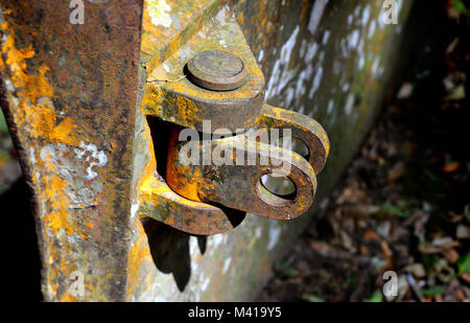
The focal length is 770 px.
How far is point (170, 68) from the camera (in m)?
0.837
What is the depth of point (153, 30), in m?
0.827
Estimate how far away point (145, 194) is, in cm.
91.0
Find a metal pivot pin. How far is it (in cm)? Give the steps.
Position in the image: (216, 70)
Edge pixels: (187, 67), (247, 74)
Size in pixels = sqrt((247 - 187)**2 + (74 - 67)**2) = 60 px
Physical size ~ 6.5 cm
Depth = focal length * physical size / size in pixels = 770 * 6.5 / 60 = 83.4 cm
